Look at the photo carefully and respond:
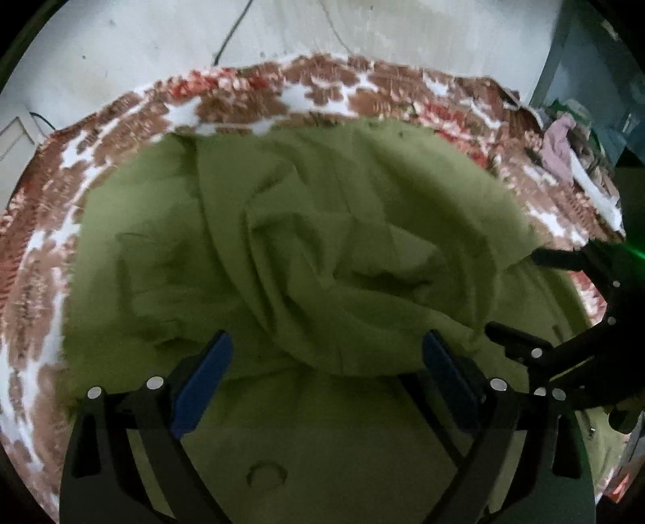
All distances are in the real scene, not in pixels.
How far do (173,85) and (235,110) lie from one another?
27.3 cm

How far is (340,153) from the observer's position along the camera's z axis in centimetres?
29.1

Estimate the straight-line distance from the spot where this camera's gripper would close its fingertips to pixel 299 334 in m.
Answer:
0.055

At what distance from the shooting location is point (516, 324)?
20.9cm

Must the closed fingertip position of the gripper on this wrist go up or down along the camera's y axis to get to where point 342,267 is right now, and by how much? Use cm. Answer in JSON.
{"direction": "up", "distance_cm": 3.3}

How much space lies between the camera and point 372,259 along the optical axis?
0.667ft

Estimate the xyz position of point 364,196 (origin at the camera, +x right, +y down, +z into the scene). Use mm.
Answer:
(43, -80, 277)

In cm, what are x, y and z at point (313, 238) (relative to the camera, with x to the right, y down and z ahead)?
(-1.0, -2.2, 19.6)

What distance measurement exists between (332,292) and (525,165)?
2.411ft

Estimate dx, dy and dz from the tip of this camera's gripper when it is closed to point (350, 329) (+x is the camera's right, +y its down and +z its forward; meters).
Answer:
(0.017, 0.011, 0.042)

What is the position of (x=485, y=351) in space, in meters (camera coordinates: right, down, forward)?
(0.149, 0.080, 0.189)

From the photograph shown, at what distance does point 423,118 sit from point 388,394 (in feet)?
2.026

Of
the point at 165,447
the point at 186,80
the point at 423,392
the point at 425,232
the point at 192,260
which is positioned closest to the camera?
the point at 165,447

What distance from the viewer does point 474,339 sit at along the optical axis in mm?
176

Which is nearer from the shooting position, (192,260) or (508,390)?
(508,390)

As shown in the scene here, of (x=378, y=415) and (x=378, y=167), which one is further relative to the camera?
(x=378, y=167)

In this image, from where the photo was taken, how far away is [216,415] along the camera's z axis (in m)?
0.148

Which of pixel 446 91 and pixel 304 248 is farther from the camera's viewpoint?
pixel 446 91

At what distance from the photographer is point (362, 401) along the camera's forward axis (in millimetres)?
169

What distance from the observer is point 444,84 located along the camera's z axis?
1.950 feet

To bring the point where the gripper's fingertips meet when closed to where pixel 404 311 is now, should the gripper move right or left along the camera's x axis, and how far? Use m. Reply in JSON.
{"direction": "right", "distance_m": 0.059}

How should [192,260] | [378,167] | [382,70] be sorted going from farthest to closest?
1. [382,70]
2. [378,167]
3. [192,260]

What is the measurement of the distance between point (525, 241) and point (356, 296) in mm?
289

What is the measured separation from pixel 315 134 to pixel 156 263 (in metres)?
0.251

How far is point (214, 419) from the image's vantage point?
14.6 cm

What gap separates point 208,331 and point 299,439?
10.9 centimetres

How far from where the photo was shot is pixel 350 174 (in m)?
0.283
